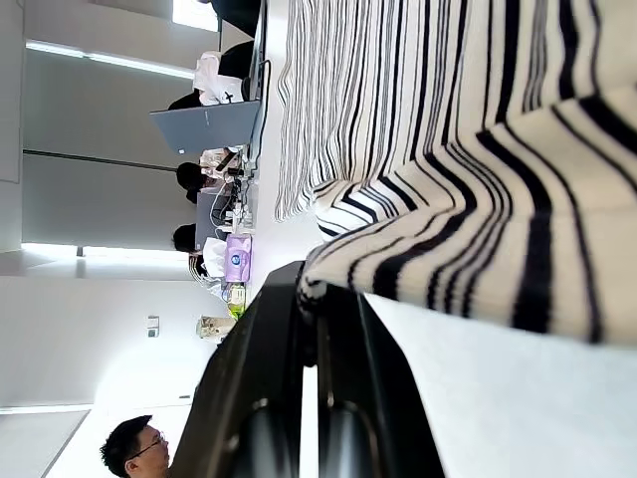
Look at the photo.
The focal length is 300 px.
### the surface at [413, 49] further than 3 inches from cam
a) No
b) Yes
b

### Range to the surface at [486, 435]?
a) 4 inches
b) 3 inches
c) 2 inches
a

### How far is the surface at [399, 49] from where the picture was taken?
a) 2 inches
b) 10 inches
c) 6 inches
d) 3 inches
c

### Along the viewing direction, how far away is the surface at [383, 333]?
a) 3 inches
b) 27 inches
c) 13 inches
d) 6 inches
a

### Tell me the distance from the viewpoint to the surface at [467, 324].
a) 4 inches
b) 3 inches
a

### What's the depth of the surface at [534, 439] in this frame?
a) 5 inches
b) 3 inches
b

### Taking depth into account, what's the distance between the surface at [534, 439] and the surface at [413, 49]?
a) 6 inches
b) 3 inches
a

